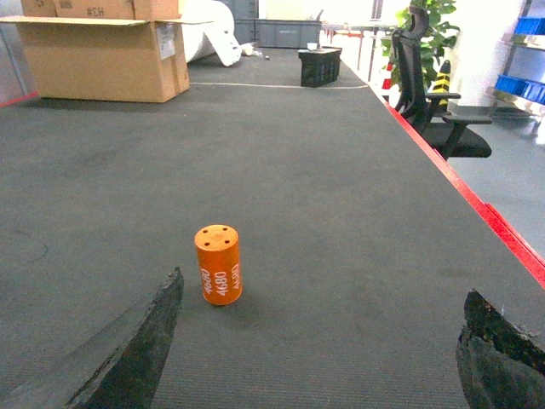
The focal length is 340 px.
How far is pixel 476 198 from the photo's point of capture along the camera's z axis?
623 millimetres

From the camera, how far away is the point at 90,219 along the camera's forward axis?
531 millimetres

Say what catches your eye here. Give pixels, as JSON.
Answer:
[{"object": "office chair", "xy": [430, 95]}]

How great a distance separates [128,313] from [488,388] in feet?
0.297

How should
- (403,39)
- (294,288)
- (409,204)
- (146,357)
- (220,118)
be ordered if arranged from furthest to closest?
(403,39)
(220,118)
(409,204)
(294,288)
(146,357)

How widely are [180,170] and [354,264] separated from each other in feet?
1.369

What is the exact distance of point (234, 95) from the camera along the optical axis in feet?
4.177

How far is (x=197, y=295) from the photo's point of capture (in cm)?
39.4

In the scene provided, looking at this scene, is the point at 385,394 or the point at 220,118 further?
the point at 220,118

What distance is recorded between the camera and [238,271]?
1.228ft

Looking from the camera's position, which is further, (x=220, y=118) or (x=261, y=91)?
(x=261, y=91)

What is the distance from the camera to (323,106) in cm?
116.8

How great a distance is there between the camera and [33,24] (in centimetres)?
105.8

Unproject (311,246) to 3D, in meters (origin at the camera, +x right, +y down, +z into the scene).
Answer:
(0.046, 0.048, 0.482)

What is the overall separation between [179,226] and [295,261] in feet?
0.623

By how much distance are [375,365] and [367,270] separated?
138mm

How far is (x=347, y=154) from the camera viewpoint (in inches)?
31.37

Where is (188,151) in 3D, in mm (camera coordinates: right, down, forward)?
(-208, -143, 793)
